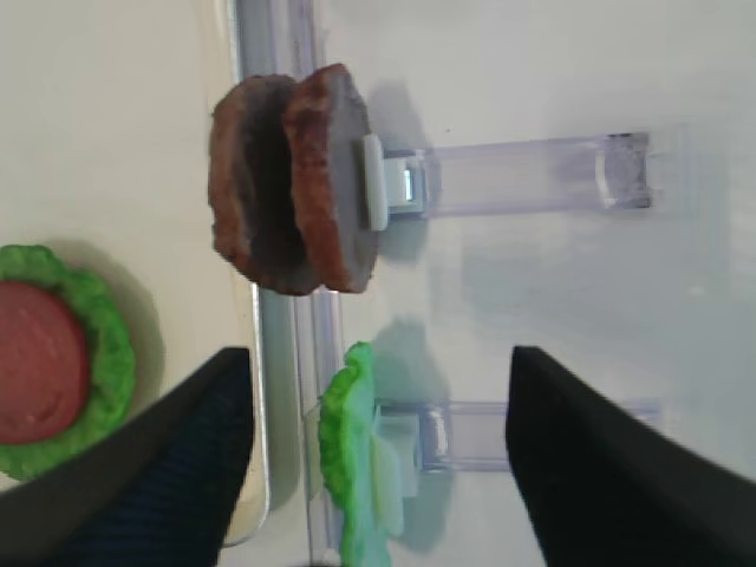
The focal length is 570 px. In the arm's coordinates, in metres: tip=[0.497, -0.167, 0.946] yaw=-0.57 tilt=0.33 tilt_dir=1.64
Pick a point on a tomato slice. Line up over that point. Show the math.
Tomato slice: pixel (43, 343)
Where the gripper would land: (443, 279)
Offset right in the picture: about -0.192 m
Offset up in the picture: about -0.033 m
Picture right, in the arm's axes = (cos(yaw), sin(yaw)) = (cos(-0.57), sin(-0.57)) = (0.842, -0.540)
Picture up, in the arm's axes = (-sin(yaw), cos(yaw)) = (0.540, 0.842)
Move = offset right * picture right + offset up * picture up = -0.192 * (0.842, -0.540) + (-0.033) * (0.540, 0.842) = (-0.179, 0.076) m
Goal = tip + move = (0.497, -0.167) + (-0.179, 0.076) = (0.318, -0.091) m
Length of the move = sqrt((-0.179)^2 + 0.076^2) = 0.194 m
Lined up to begin with (within 0.02 m)? 0.194 >= 0.02, so no
